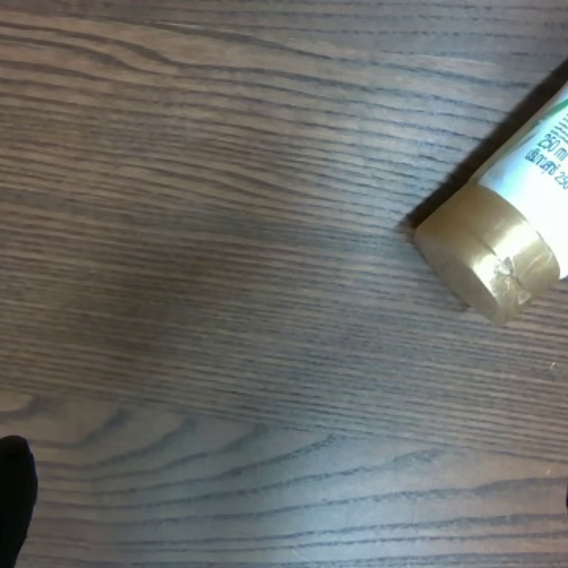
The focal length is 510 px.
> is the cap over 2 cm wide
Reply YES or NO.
YES.
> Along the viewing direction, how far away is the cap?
~17.2 cm.
